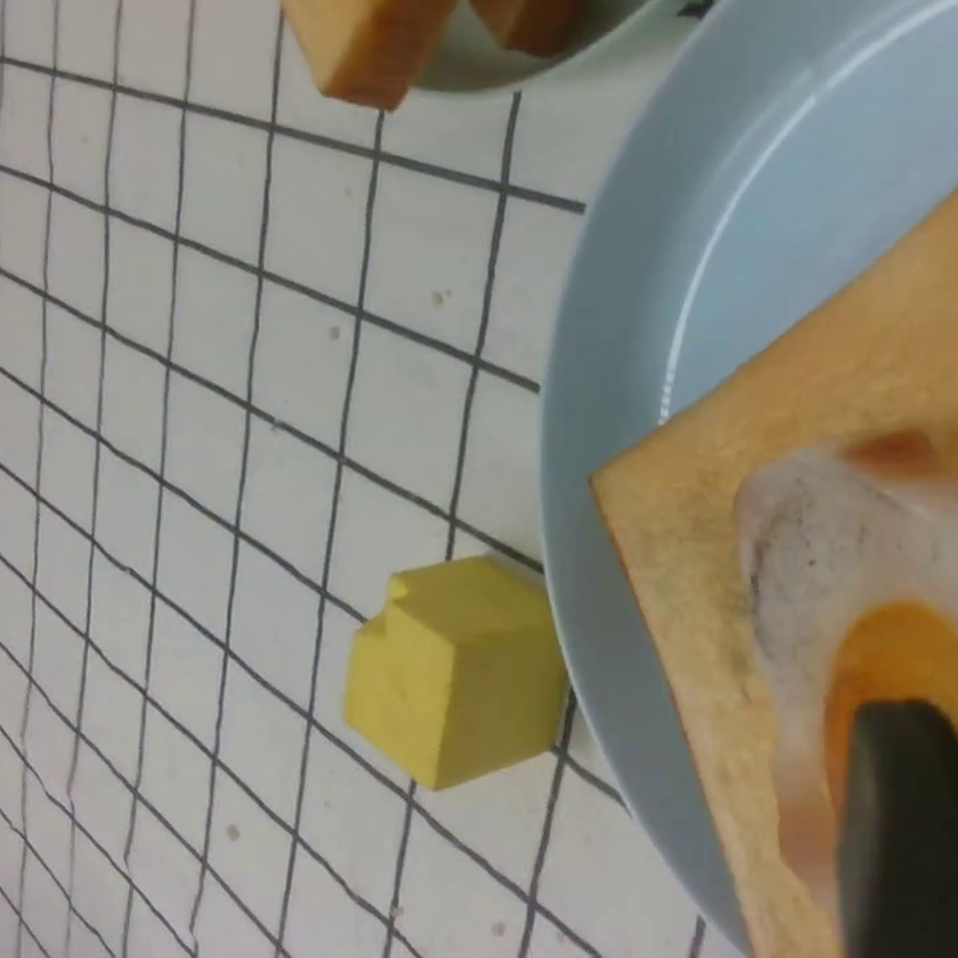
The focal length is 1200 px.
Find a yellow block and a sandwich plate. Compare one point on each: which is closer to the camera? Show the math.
Yellow block: pixel (459, 680), depth ≈ 24.6 cm
Sandwich plate: pixel (837, 104), depth ≈ 19.8 cm
Comparison: 19.8 < 24.6
Closer to the camera: sandwich plate
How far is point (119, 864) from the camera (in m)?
0.453
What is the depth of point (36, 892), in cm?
51.8
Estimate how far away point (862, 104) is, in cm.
19.4
